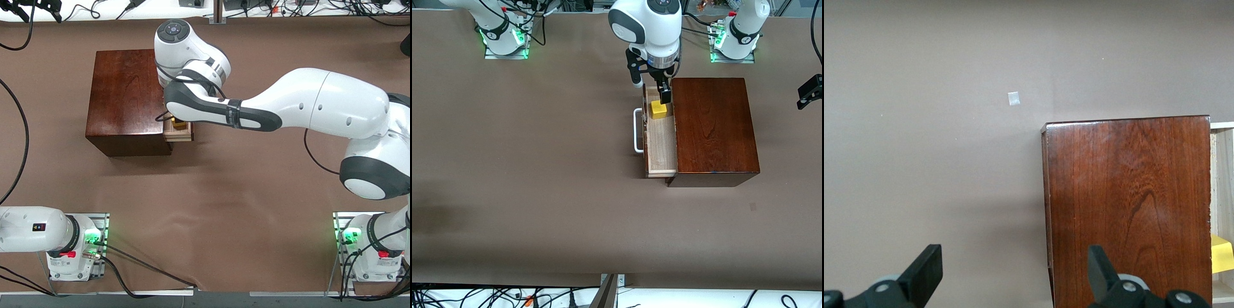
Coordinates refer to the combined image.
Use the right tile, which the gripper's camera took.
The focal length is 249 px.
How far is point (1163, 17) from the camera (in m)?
0.57
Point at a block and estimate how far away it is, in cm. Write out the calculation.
Location: (1221, 253)
Endpoints: (1222, 238), (1222, 271)
Size in the image = 271 − 238 = 33 px
Physical size ≈ 5.7 cm
Distance from the camera = focal length × physical size / size in the image = 249 × 5.7 / 33 = 43.0 cm
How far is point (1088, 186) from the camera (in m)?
0.39
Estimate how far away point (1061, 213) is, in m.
0.39
